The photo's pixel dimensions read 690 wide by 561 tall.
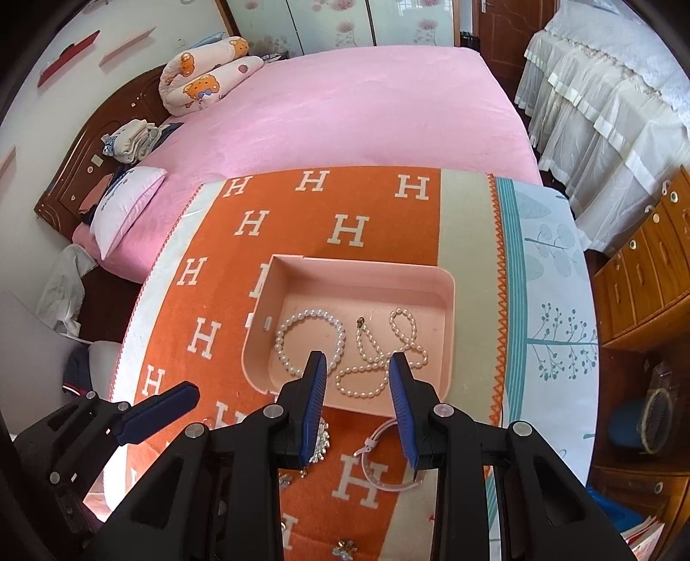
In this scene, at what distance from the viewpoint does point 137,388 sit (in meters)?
0.274

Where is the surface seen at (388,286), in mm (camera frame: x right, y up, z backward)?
(32, 10, -263)

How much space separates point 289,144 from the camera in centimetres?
65.9

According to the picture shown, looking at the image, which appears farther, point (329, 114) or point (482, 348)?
point (329, 114)

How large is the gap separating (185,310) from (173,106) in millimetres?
1840

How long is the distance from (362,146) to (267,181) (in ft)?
1.026

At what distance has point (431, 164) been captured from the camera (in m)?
0.523

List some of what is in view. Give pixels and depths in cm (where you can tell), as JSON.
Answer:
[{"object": "light patterned tablecloth", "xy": [548, 311], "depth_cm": 23.4}, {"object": "pink tray", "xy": [362, 270], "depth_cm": 24.9}, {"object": "pale thin bracelet", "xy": [380, 462]}, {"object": "pink bed", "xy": [345, 112], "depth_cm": 69.5}, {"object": "pillow", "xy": [125, 207]}, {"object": "pearl bracelet", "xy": [308, 341]}]

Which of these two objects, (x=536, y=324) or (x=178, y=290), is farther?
(x=178, y=290)

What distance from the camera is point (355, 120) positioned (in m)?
0.661

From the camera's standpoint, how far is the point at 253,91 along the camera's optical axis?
1034 millimetres

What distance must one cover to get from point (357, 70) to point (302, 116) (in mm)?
514

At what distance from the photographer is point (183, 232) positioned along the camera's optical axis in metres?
0.387

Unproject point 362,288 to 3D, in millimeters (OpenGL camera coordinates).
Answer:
(6, 9, -272)

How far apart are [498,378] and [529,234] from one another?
7.36 inches

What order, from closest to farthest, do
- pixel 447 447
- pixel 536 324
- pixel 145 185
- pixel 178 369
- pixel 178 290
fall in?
pixel 447 447
pixel 536 324
pixel 178 369
pixel 178 290
pixel 145 185

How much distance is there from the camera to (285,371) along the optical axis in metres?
0.254

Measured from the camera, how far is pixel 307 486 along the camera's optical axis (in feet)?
0.665
